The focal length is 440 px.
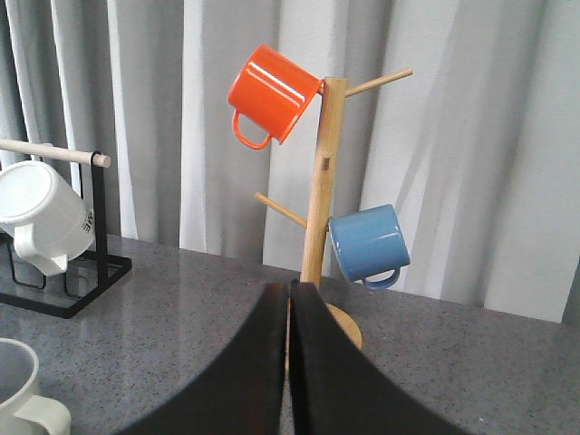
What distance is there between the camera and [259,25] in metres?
0.567

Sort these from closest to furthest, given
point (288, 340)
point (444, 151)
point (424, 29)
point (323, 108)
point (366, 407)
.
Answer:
point (366, 407) < point (288, 340) < point (323, 108) < point (424, 29) < point (444, 151)

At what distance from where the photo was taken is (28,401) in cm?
28.8

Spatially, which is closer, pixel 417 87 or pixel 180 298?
pixel 417 87

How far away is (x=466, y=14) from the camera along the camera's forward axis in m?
0.481

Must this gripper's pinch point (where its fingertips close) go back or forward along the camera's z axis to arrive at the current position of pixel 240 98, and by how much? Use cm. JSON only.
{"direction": "forward", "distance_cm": 29.6}

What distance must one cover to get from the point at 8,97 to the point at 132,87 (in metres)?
0.225

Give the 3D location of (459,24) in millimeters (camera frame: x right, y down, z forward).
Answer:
(179, -198, 485)

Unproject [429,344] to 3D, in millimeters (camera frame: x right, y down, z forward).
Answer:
(156, 157, 513)

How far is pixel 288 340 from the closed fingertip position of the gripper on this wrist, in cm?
2.2

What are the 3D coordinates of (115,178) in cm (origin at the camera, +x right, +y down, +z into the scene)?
(-27.9, -4.6, 69.8)

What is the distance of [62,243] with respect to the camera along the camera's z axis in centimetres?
48.5

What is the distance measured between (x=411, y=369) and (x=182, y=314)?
26.7 centimetres

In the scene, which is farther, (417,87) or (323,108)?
(417,87)

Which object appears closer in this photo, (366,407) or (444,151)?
(366,407)

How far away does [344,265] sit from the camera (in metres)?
0.434

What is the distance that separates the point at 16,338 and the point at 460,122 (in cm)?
54.4

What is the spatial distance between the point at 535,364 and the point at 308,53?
17.46 inches

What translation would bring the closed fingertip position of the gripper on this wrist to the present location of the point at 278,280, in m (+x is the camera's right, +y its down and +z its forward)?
(-0.021, 0.069, 0.502)

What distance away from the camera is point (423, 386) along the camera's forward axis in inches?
17.69

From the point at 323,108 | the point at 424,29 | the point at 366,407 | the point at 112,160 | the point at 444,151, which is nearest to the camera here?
the point at 366,407

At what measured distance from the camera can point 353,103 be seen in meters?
0.569

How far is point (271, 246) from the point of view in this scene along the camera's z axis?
657mm

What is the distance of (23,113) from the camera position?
2.359 ft

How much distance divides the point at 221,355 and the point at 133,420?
36.4 centimetres

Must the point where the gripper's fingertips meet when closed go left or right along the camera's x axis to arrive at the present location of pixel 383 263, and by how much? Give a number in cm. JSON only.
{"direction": "right", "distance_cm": 8.8}

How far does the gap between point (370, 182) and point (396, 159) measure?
0.156 feet
